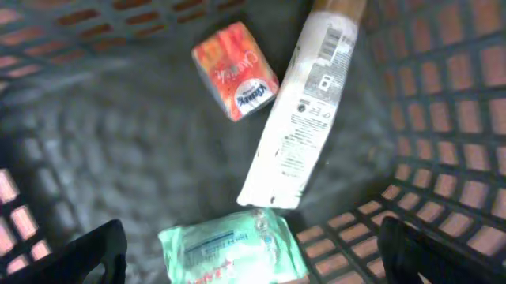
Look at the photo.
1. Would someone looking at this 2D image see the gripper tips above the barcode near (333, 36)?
no
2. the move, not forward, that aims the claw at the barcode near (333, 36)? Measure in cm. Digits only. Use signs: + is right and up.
[+7.0, +5.7]
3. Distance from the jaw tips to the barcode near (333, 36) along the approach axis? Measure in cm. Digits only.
17.2
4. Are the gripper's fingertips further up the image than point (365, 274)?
yes
